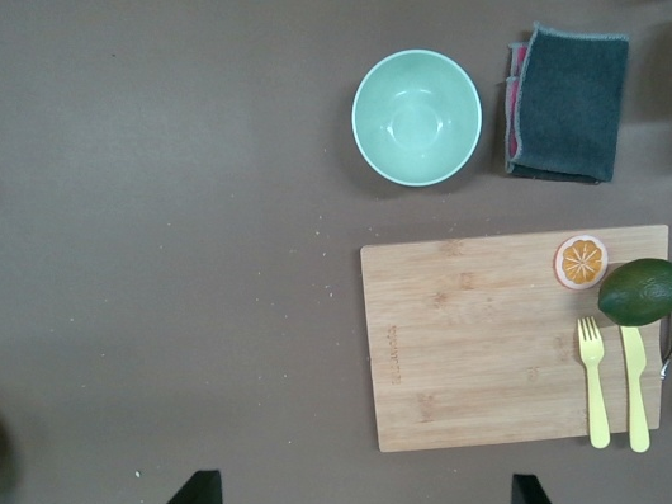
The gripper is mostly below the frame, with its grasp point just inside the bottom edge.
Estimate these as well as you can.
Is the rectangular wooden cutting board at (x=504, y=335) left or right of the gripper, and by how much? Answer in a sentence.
To be in line with the rectangular wooden cutting board, the fingertips should slide 125 mm to the right.

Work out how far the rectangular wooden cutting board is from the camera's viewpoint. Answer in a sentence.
The camera sees the rectangular wooden cutting board at a depth of 544 mm.

